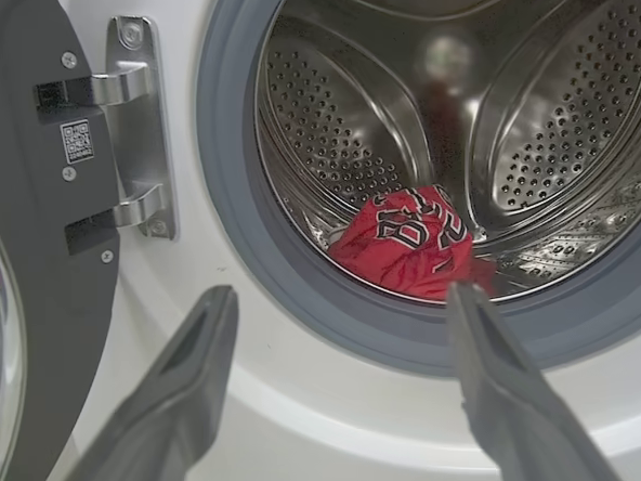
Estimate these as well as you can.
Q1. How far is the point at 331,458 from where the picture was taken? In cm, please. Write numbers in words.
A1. Forty-four centimetres

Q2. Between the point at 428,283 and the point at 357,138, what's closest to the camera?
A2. The point at 428,283

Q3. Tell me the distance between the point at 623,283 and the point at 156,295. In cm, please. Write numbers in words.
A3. Thirty-four centimetres

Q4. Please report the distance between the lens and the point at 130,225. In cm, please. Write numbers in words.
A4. Thirty-nine centimetres

